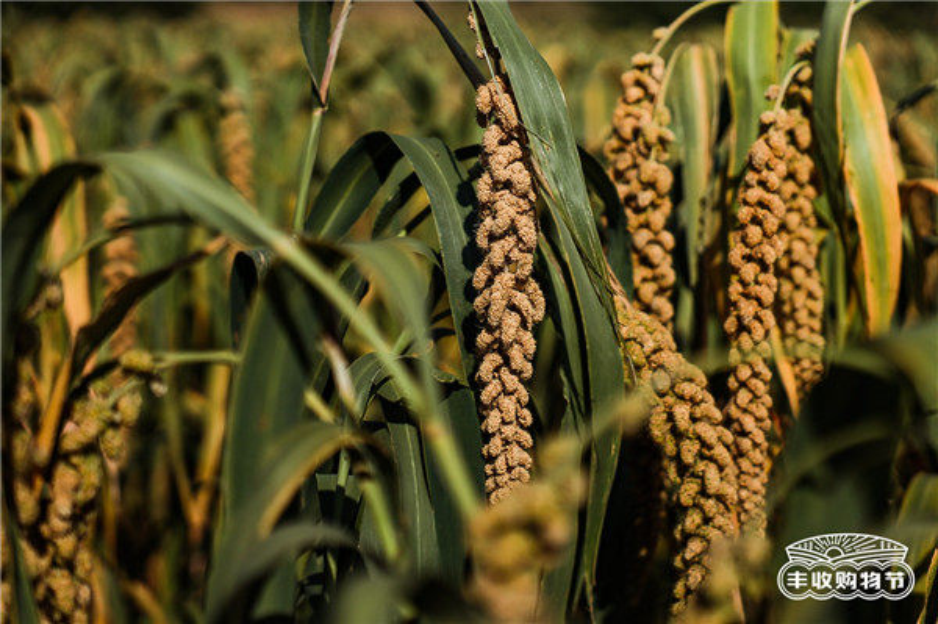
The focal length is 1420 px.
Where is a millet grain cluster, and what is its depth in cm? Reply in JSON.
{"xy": [504, 291], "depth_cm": 67.3}
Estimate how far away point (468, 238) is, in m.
0.75
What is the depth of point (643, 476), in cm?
81.6
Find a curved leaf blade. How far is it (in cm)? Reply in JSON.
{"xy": [873, 190], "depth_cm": 88.4}
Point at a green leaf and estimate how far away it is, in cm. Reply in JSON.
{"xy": [590, 388], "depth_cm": 71.1}
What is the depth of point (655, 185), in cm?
83.7
